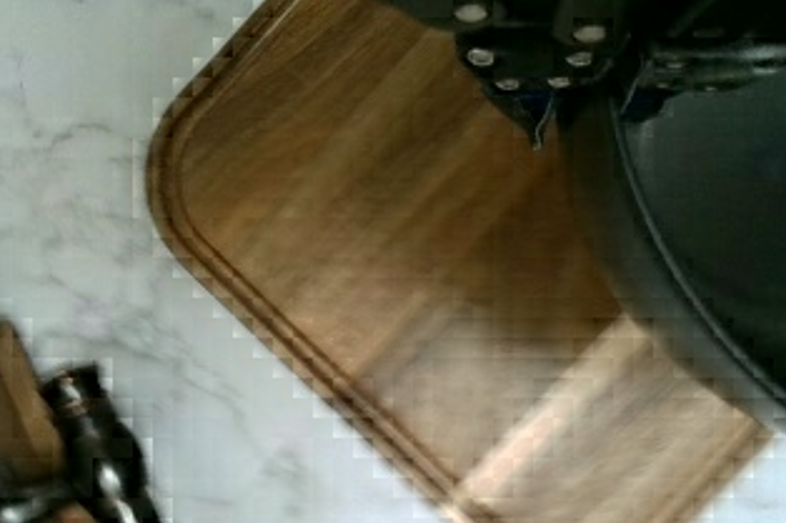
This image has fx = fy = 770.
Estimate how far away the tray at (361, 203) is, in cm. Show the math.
Real size ≈ 30.4 cm
Opposite edges: (218, 56), (694, 512)
Apparent size = √((694 − 218)² + (512 − 56)²) = 659 px
Depth = focal length × real size / apparent size = 770 × 30.4 / 659 = 35.5 cm
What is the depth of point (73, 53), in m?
0.374
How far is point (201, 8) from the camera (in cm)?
37.5
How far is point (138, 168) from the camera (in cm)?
37.3
